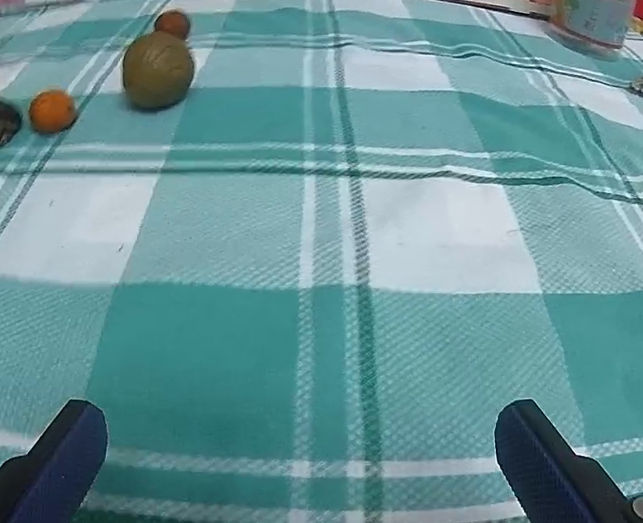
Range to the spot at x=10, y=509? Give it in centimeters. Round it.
6 cm
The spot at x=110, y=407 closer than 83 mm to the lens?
No
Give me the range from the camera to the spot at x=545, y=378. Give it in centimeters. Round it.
17 cm
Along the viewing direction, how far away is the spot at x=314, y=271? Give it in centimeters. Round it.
20 cm
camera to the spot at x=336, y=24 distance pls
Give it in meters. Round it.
0.41 m
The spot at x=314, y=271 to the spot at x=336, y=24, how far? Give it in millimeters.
305 mm
